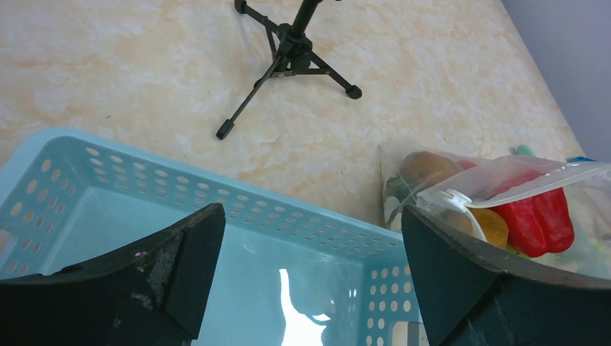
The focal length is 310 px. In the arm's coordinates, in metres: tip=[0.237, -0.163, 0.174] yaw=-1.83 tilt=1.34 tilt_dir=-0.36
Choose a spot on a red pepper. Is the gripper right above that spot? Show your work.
Red pepper: pixel (535, 216)
Going straight down, the gripper lands at: (242, 265)
Offset right in the picture ≈ 0.244 m
Offset up in the picture ≈ 0.041 m
Picture right, in the arm's axes = (cos(yaw), sin(yaw)) = (cos(-1.83), sin(-1.83)) = (-0.256, -0.967)
Picture up, in the arm's axes = (-sin(yaw), cos(yaw)) = (0.967, -0.256)
Move = offset right · picture right + offset up · picture up = 0.244 · (-0.256, -0.967) + 0.041 · (0.967, -0.256) = (-0.023, -0.246) m
Target = tip + move = (0.237, -0.163) + (-0.023, -0.246) = (0.214, -0.409) m
Distance to move = √((-0.023)² + (-0.246)²) = 0.247 m
Lined up (within 0.02 m)? 0.247 ≥ 0.02, so no
